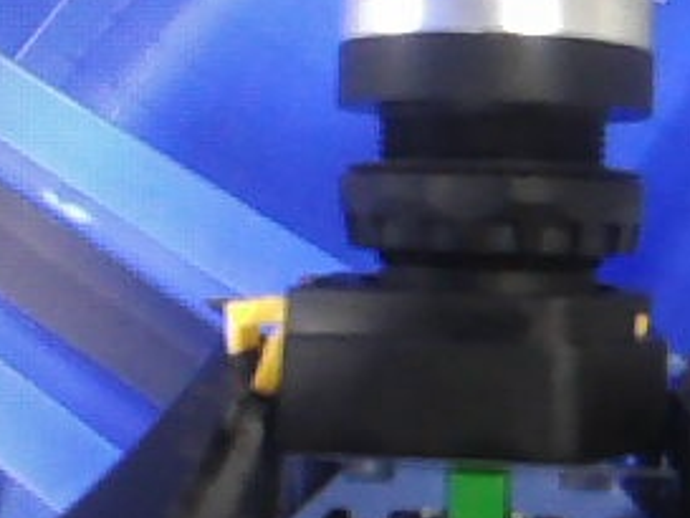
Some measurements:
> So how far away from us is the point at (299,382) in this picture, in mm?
114
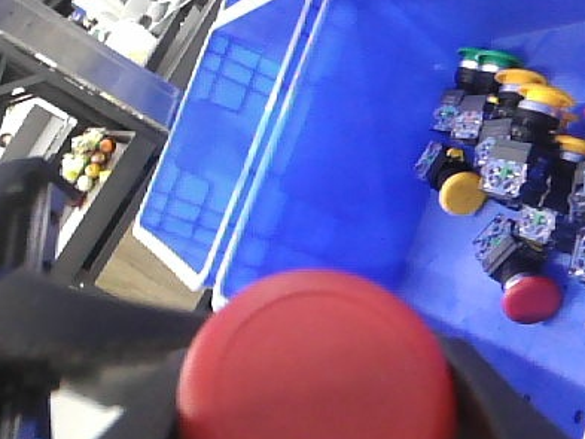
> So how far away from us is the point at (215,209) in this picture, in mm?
1058
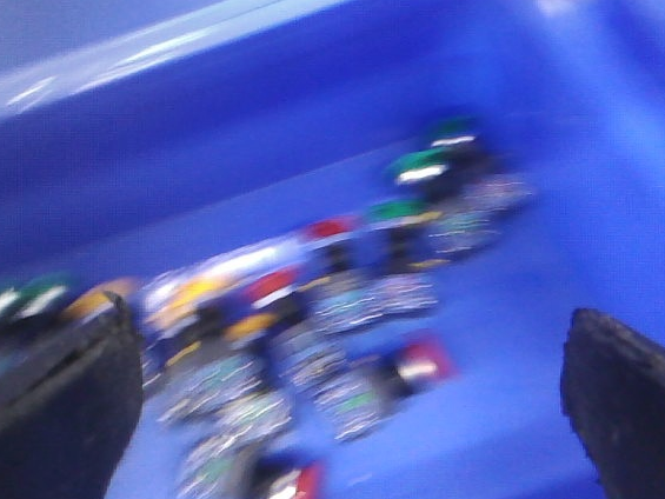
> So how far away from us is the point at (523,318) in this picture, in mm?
387
